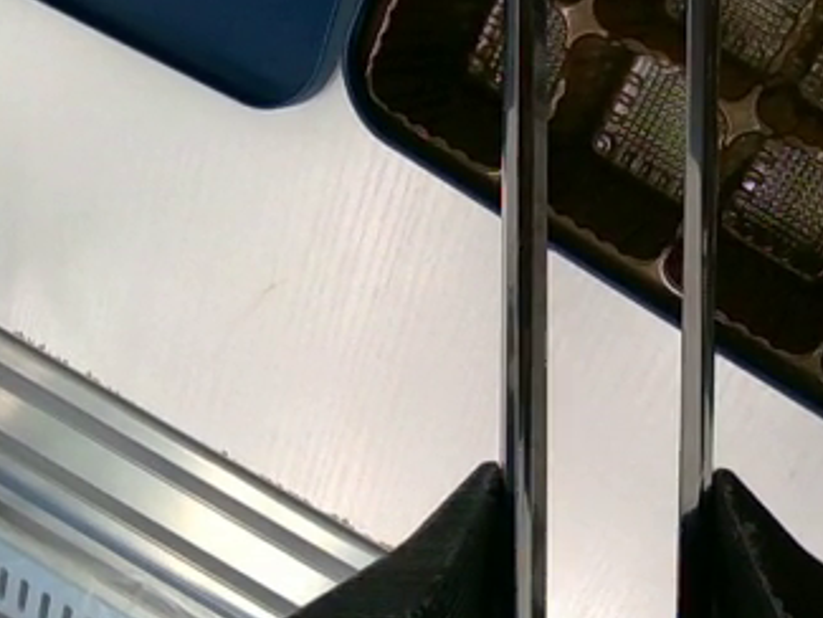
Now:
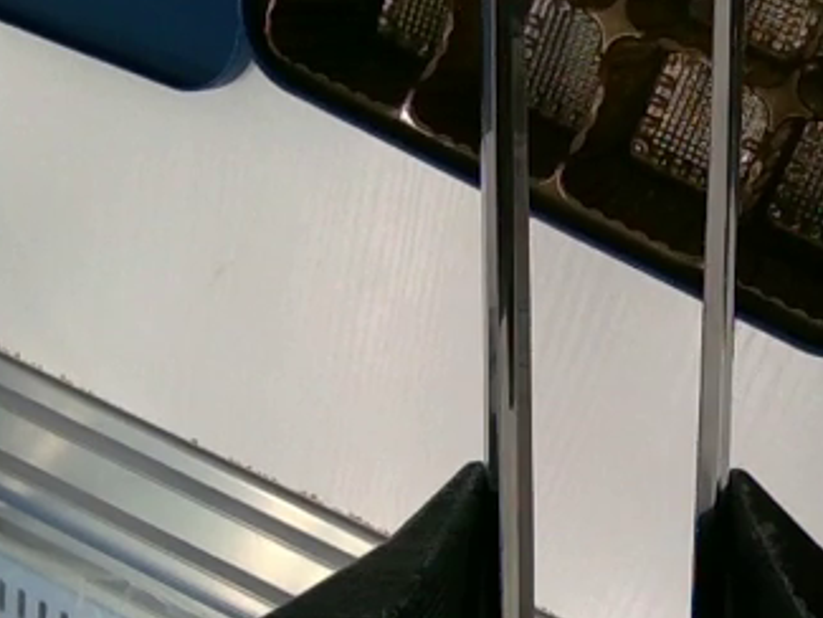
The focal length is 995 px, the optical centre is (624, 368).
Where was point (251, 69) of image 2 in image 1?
[333, 99]
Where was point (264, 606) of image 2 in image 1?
[274, 616]
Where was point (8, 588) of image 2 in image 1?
[11, 578]
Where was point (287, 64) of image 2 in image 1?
[379, 107]
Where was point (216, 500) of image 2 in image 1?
[240, 512]
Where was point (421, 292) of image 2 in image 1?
[479, 332]
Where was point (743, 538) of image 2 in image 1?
on the gripper
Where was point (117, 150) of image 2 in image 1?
[171, 154]
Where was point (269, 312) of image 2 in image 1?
[316, 334]
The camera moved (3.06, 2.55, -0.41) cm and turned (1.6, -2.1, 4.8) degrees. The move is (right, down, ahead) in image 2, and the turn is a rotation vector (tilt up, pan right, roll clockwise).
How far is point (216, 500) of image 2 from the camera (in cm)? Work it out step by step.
Same point in image 1: (240, 512)
Lens distortion: small
With the camera's turn undone = (240, 512) rotated by (-1.6, 2.1, -4.8) degrees = (294, 568)
Shift in x = 294 - 216 = 78 px
Pixels from centre = 294 - 624 = -330 px
Depth = (focal length · move right - pixels from centre · move ahead) / shift = (995 · 3.06 - (-330) · (-0.41)) / 78 = (3044.7 - 135.3) / 78 = 2909.4 / 78 = 37.3 cm
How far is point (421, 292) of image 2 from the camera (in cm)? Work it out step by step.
Same point in image 1: (479, 332)
Lens distortion: small
With the camera's turn undone = (479, 332) rotated by (-1.6, 2.1, -4.8) degrees = (515, 371)
Shift in x = 515 - 421 = 94 px
Pixels from centre = 515 - 624 = -109 px
Depth = (focal length · move right - pixels from centre · move ahead) / shift = (995 · 3.06 - (-109) · (-0.41)) / 94 = (3044.7 - 44.69) / 94 = 3000.01 / 94 = 31.9 cm
